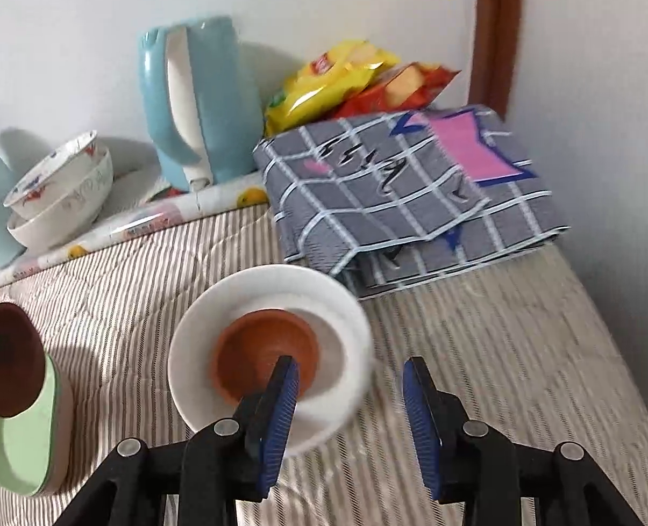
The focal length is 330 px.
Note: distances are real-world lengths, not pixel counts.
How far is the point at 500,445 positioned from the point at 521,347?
192 mm

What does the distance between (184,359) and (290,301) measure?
80 millimetres

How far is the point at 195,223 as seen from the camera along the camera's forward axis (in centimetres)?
35.2

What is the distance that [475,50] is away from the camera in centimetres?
41.9

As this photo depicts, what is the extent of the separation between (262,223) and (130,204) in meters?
0.23

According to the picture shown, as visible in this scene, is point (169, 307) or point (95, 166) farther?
point (95, 166)

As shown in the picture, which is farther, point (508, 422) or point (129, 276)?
point (129, 276)

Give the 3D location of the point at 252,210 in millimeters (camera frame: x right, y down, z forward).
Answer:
(-78, -57, 351)

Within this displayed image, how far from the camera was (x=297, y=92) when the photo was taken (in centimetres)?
37.2

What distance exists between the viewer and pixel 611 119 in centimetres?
24.8

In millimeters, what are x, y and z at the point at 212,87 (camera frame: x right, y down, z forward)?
(-121, -187, 305)

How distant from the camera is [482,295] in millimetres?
254

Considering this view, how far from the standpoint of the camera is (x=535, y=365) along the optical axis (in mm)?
206

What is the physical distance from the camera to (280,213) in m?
0.30

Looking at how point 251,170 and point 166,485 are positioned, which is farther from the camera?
point 251,170

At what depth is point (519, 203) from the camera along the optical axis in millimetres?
268

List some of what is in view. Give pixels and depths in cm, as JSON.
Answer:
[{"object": "folded grey checked cloth", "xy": [409, 195], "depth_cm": 28.8}, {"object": "small terracotta bowl", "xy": [264, 351], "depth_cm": 21.7}, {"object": "white bowl", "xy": [334, 313], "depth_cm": 20.3}]

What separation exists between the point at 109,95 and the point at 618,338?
2.643 ft
